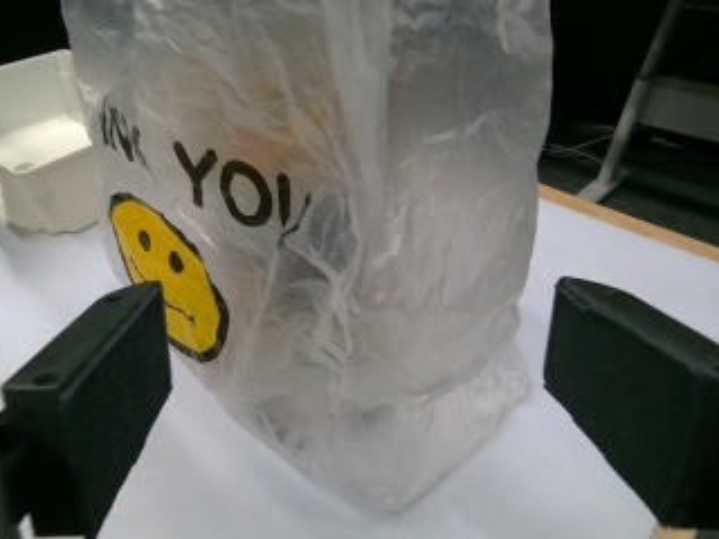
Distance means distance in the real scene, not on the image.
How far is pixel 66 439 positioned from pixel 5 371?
337 millimetres

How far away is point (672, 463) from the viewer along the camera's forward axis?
0.242 ft

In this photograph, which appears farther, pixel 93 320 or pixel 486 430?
pixel 486 430

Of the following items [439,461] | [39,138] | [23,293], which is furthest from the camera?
[39,138]

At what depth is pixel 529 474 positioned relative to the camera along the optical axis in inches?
11.32

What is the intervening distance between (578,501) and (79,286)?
0.385 meters

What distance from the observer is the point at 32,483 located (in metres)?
0.059

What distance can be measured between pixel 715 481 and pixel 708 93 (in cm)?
177.3

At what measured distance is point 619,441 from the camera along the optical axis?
0.277ft

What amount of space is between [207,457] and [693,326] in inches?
13.71

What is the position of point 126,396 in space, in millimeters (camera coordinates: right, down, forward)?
(-37, 20, 74)

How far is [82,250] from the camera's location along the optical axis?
420 mm

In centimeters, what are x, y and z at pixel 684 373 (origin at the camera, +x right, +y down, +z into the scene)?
(4.4, 1.4, 7.1)

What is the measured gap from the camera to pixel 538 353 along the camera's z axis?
13.94 inches

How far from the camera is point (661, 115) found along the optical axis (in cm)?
156.7

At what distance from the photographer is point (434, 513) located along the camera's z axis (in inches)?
10.51

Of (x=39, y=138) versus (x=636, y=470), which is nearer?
(x=636, y=470)

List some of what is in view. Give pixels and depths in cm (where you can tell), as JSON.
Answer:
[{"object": "bin", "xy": [10, 135], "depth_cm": 57.8}, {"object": "bag", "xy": [335, 225]}]
